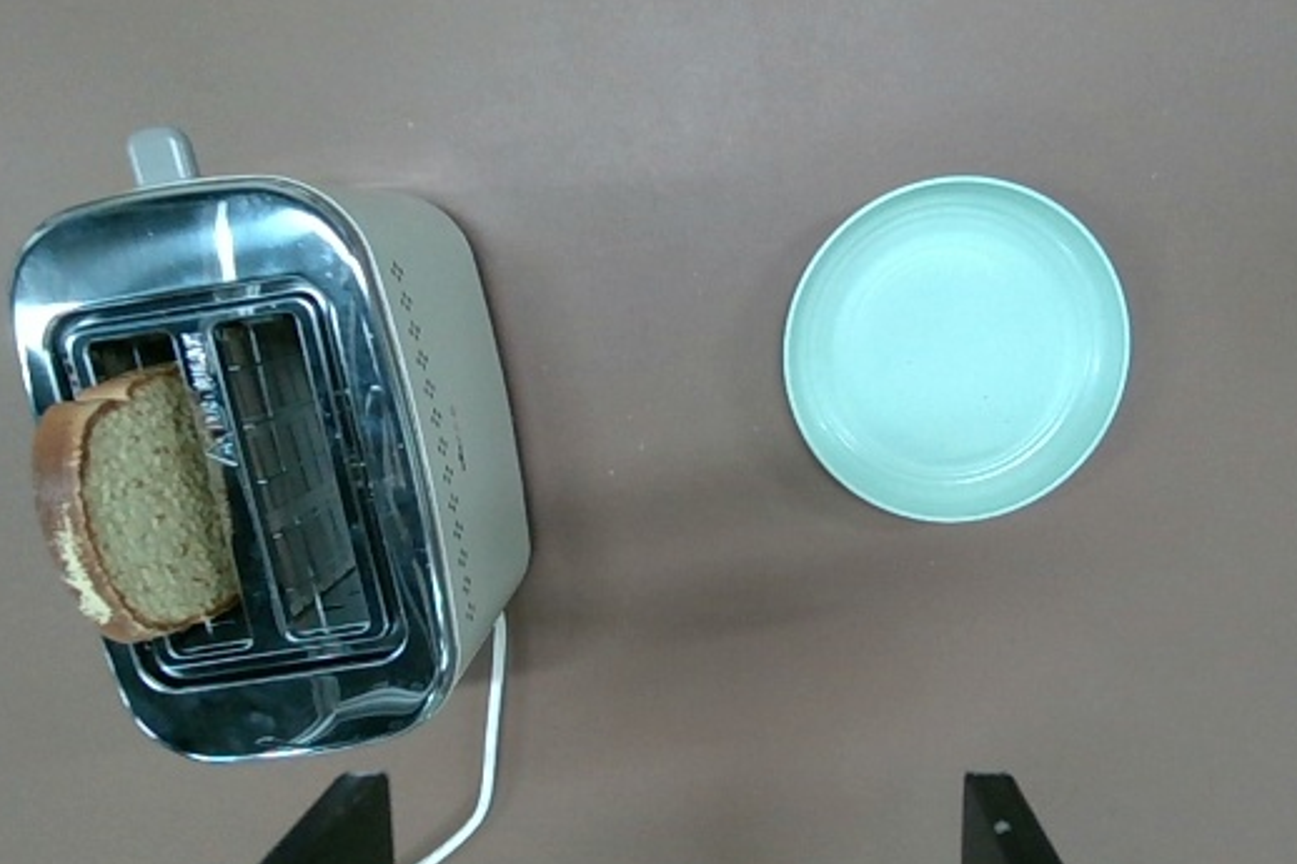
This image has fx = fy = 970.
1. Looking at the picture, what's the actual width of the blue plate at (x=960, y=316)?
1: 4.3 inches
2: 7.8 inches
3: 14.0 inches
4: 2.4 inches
2
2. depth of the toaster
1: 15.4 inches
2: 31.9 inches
1
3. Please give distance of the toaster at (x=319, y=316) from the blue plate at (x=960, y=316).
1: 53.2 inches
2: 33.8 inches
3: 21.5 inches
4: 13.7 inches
4
